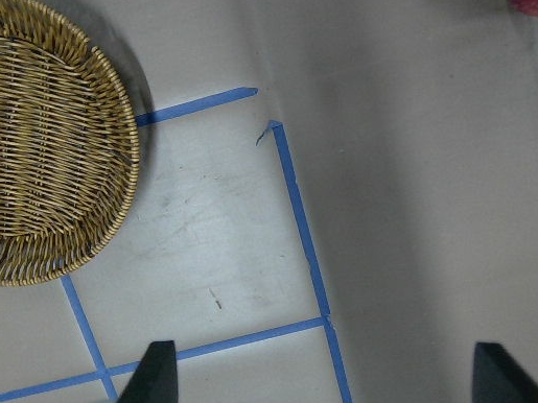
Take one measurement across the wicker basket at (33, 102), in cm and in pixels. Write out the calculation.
Physical size: about 23.5 cm
Edges: (38, 2), (38, 282)
Size in pixels = 282 - 2 = 280 px
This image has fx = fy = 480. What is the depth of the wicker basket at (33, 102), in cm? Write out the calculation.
Distance from the camera = focal length * physical size / size in pixels = 480 * 23.5 / 280 = 40.3 cm
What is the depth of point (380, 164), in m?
0.445
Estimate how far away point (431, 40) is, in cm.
41.9
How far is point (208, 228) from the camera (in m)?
0.458
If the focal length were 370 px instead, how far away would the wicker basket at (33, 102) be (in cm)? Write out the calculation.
Distance from the camera = focal length * physical size / size in pixels = 370 * 23.5 / 280 = 31.1 cm
